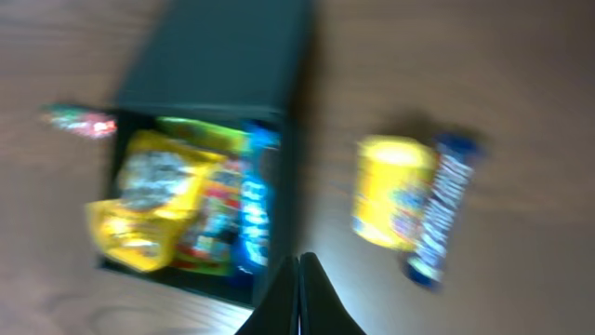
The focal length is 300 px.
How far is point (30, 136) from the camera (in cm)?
48.2
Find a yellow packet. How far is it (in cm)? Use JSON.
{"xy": [165, 170], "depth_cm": 34.0}
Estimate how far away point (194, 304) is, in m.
0.39
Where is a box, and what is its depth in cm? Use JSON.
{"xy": [214, 73], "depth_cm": 30.9}
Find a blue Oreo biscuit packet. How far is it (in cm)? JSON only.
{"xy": [457, 148], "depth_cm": 27.7}
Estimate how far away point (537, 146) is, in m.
0.27
